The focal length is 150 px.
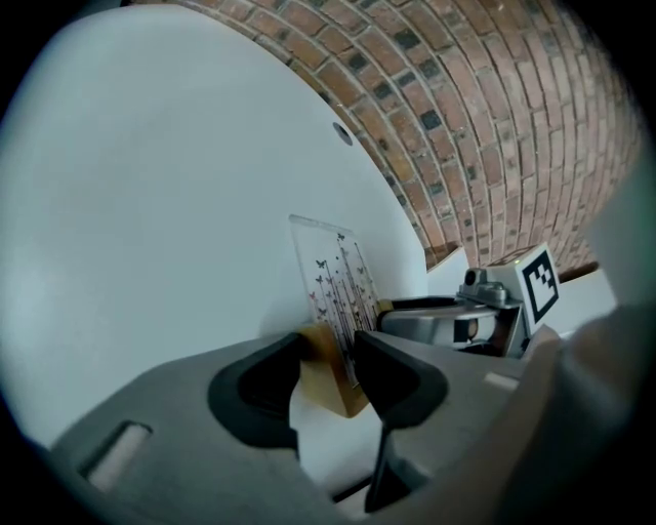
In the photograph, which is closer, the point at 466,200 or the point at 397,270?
the point at 397,270

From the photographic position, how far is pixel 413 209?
1.495 ft

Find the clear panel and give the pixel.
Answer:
(334,272)

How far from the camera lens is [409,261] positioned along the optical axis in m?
0.352

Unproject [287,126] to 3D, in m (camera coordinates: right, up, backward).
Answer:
(-0.048, 0.164, -0.153)

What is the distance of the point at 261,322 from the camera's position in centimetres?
9.1

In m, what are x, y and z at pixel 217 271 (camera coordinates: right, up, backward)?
(-0.063, -0.007, -0.079)

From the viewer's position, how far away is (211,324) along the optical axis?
2.75 inches

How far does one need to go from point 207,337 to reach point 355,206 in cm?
21.8

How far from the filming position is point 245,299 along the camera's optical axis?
0.087 metres

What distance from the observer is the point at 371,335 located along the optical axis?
8.4 centimetres

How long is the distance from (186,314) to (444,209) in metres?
0.601

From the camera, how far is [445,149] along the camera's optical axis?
0.281 metres

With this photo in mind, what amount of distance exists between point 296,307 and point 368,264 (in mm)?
123

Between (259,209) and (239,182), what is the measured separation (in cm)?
2.7

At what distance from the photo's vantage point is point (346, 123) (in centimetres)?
31.0

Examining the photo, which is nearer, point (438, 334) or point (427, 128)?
point (438, 334)

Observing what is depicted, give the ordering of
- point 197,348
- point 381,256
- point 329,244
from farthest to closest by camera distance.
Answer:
1. point 381,256
2. point 329,244
3. point 197,348
